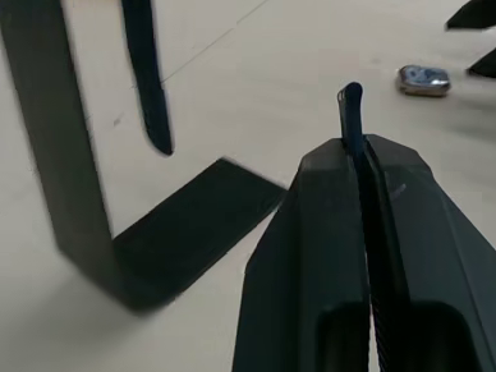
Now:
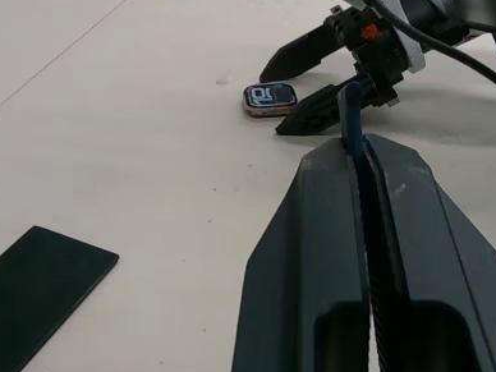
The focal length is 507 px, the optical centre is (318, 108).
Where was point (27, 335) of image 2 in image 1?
[217, 240]
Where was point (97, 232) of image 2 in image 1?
[270, 171]
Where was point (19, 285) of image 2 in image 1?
[210, 201]
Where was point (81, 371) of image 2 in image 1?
hidden
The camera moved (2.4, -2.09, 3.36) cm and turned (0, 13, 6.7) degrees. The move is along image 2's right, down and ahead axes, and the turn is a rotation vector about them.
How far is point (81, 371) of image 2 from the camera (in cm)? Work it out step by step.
In image 1: hidden, so can't triangulate
Estimated depth ≈ 21.5 cm
